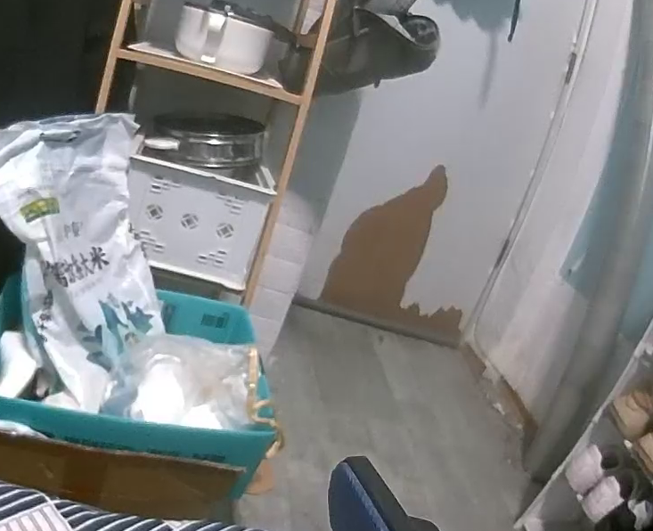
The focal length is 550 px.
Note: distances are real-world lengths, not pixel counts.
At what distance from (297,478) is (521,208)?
1.24 meters

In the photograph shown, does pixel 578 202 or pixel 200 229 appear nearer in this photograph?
pixel 200 229

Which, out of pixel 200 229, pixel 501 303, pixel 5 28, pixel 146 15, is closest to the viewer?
pixel 5 28

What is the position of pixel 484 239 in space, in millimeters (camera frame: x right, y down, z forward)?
(558, -98, 1871)

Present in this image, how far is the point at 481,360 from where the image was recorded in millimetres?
1913

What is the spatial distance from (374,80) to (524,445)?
121.2cm

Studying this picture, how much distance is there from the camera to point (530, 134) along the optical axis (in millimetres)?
1748

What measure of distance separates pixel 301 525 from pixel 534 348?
3.583ft

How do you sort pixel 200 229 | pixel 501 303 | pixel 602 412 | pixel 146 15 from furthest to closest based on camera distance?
1. pixel 501 303
2. pixel 602 412
3. pixel 146 15
4. pixel 200 229

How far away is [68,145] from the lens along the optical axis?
1.901 ft

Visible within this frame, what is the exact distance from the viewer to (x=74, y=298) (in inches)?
21.92

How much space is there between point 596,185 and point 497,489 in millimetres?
954

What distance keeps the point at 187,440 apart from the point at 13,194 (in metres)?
0.33

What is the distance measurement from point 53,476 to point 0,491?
0.678 feet

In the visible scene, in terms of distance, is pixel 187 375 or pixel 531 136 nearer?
pixel 187 375

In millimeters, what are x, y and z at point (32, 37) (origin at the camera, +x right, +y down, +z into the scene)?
(-348, -303, 585)

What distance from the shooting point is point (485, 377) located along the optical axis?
1.86 meters

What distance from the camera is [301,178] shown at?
3.827 ft

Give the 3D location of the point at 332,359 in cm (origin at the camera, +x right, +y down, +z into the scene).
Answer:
(2.2, 27.3, 161.7)

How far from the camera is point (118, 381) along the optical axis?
0.59 m

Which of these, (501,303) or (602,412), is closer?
(602,412)

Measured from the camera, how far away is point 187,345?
598 mm

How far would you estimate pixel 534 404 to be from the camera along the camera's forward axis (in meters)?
1.70
